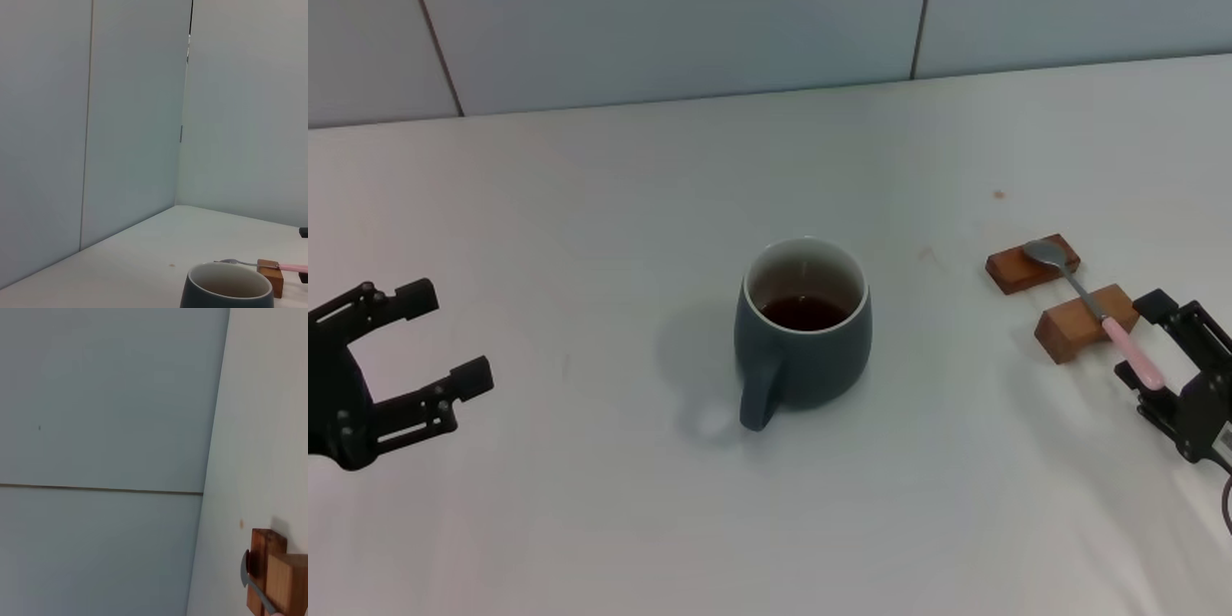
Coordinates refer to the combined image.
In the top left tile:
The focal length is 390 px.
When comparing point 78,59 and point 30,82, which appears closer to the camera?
point 30,82

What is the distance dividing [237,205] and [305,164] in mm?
184

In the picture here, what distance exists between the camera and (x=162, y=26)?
83.6 cm

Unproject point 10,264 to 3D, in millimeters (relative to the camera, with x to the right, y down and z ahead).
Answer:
(-190, 146, 511)

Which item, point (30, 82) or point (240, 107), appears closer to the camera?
point (30, 82)

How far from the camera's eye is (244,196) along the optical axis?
969mm

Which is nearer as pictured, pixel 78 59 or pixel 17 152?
pixel 17 152

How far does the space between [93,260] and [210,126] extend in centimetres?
49.5

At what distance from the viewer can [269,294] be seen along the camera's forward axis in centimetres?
35.7

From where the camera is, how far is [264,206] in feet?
3.125

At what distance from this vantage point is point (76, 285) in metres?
0.538

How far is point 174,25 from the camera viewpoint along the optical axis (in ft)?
2.931

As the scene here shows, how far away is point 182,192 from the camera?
103.1cm

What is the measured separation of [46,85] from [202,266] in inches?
12.40

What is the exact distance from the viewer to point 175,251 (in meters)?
0.691

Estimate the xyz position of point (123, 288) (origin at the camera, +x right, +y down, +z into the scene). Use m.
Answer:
(-0.041, 0.186, 0.539)

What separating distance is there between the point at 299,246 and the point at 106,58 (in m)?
0.505
